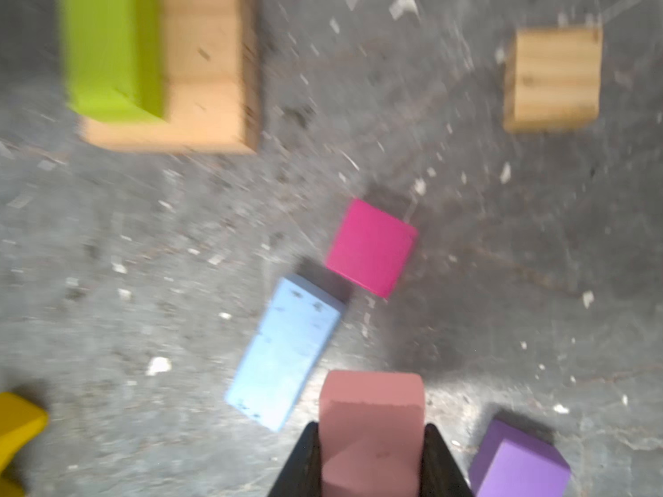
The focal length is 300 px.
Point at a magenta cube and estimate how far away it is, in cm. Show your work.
Pixel: (371, 249)
Edges: (353, 282), (388, 214)
Size in the image = √((388 − 353)² + (282 − 214)²) = 76 px
Actual size ≈ 3.0 cm
Distance = focal length × actual size ÷ size in the image = 300 × 3.0 ÷ 76 = 11.8 cm
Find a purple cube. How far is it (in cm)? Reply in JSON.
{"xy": [518, 479], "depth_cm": 12.2}
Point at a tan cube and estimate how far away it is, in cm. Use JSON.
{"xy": [554, 78], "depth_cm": 11.0}
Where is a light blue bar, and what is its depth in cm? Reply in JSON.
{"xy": [283, 351], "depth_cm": 12.9}
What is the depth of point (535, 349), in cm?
13.2
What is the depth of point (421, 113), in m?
0.13
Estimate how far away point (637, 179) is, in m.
0.12
